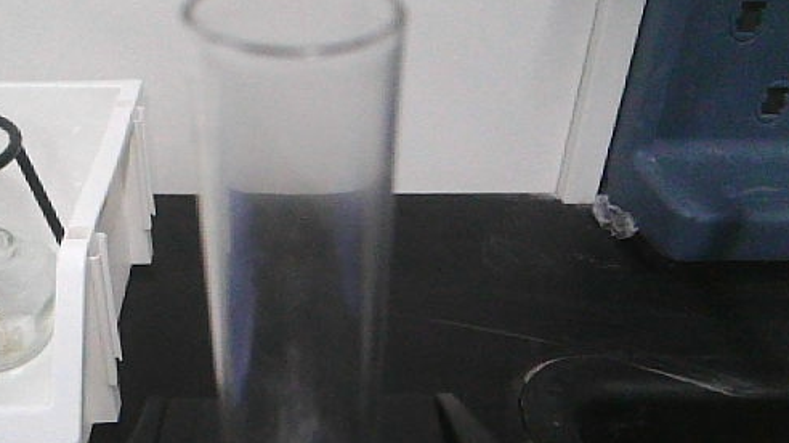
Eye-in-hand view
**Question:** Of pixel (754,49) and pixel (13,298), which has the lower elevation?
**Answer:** Pixel (13,298) is lower.

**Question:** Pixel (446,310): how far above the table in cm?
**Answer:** It's 0.0cm up.

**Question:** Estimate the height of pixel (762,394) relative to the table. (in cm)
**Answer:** Its height is 0.0cm.

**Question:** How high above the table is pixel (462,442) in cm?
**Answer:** It's 22.7cm up.

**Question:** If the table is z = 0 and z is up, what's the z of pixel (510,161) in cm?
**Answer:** Its height is 2.4cm.

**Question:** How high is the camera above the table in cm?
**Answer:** The camera is at 29.9cm.

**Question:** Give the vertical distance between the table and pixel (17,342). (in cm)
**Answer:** It's 1.9cm up.

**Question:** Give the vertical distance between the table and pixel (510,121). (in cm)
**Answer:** Its height is 5.6cm.

